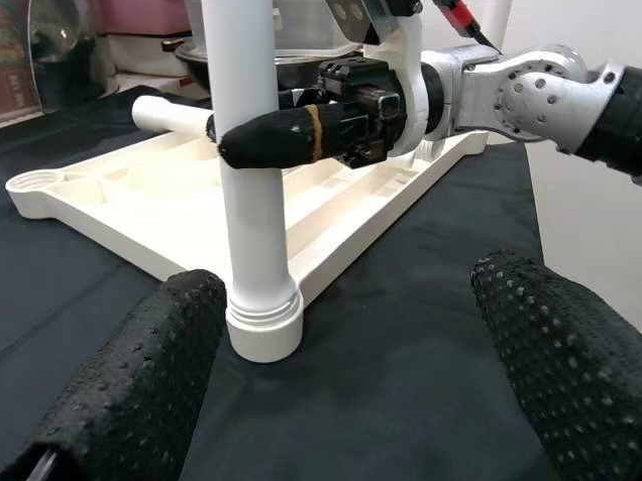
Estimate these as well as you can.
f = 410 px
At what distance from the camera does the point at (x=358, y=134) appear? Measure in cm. 23.4 cm.
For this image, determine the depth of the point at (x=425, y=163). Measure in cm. 50.9 cm.
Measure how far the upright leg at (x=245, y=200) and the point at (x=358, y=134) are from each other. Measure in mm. 74 mm.
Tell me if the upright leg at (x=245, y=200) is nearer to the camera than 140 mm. No.
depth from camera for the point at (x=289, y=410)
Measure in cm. 26.0 cm.
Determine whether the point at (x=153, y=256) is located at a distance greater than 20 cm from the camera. Yes.
